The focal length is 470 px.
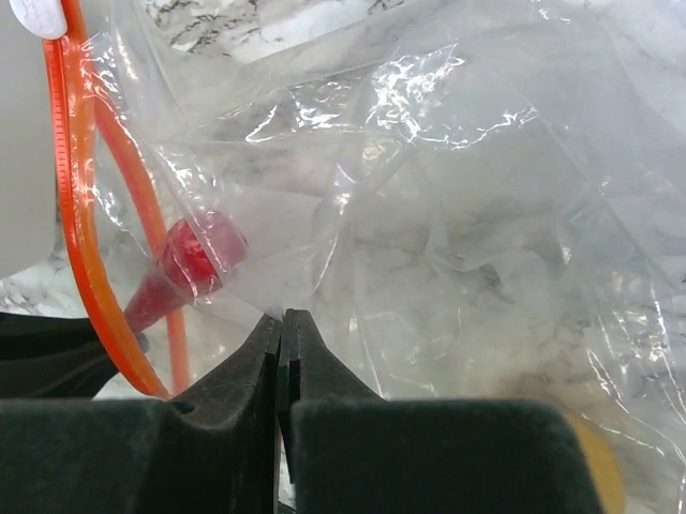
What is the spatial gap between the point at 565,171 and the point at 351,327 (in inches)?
4.78

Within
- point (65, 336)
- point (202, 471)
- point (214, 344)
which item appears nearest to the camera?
point (202, 471)

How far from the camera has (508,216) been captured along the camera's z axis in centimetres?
18.7

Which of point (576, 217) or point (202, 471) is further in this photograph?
point (576, 217)

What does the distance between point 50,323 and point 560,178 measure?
0.761ft

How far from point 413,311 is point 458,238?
4.4cm

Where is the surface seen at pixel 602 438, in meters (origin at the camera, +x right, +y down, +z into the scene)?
(0.097, 0.068, 0.180)

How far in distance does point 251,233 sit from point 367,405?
0.196 meters

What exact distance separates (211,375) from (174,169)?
0.523 feet

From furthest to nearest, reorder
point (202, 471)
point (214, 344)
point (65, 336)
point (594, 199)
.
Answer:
point (214, 344) > point (65, 336) > point (594, 199) > point (202, 471)

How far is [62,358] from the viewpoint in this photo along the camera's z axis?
0.680 ft

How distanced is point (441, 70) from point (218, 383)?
0.150m

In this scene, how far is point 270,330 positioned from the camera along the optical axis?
11.9 cm

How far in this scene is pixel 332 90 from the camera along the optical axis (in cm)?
21.0

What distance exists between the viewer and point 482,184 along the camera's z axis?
0.188 metres

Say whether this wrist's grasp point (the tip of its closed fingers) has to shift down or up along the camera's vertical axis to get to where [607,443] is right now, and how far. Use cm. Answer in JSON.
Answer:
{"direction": "down", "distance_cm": 5.1}

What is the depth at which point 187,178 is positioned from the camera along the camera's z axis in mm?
222

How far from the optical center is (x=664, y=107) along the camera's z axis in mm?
149

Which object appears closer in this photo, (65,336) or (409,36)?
(409,36)

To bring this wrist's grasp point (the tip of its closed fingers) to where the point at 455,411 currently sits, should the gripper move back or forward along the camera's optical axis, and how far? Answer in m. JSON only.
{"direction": "back", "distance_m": 0.114}

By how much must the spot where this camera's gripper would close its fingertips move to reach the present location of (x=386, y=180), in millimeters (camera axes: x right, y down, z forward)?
(37, -53, 60)

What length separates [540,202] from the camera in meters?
0.179

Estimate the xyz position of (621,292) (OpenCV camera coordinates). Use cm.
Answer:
(10.0, 1.3, 17.4)

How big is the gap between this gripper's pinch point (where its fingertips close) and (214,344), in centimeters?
13.1

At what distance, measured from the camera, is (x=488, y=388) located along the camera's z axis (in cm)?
21.3

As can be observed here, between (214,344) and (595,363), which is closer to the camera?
(595,363)

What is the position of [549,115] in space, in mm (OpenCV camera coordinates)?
(72, -50, 167)
